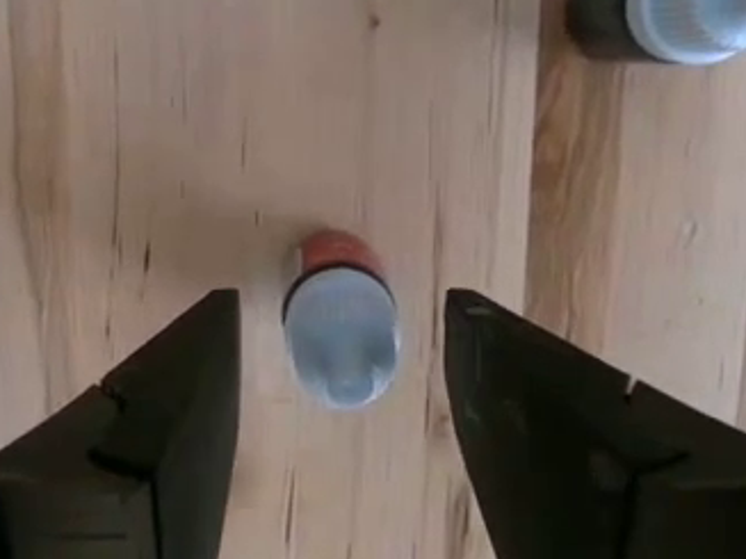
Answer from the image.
The distance between the lens and the red label is 130 mm.
